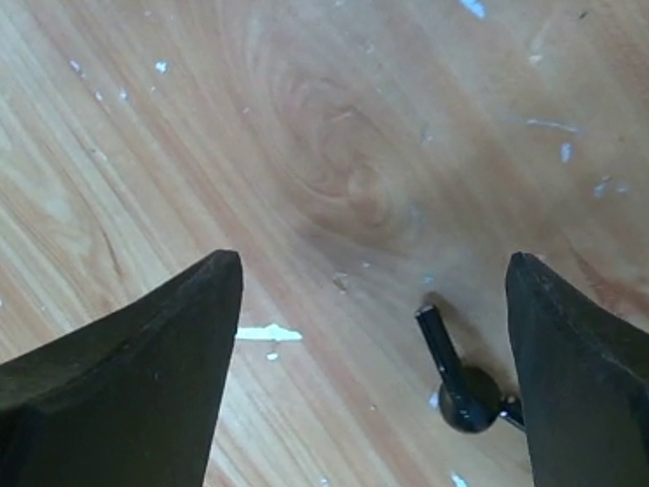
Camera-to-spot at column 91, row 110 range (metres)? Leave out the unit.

0.184

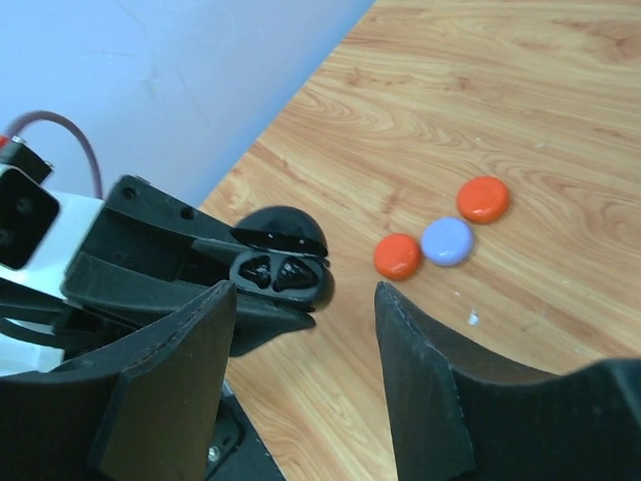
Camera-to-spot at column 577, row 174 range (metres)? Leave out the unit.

0.368

